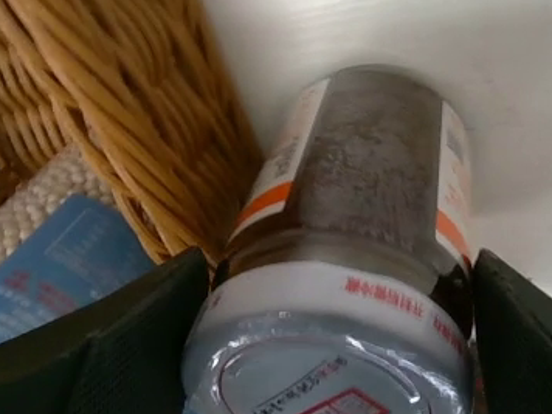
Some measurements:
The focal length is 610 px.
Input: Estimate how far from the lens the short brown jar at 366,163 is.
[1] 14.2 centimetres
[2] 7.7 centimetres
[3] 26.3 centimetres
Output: 1
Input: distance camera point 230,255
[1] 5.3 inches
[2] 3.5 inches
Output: 1
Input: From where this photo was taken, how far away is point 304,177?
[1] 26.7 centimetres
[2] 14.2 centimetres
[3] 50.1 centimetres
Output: 2
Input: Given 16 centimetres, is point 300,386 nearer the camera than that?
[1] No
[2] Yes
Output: 2
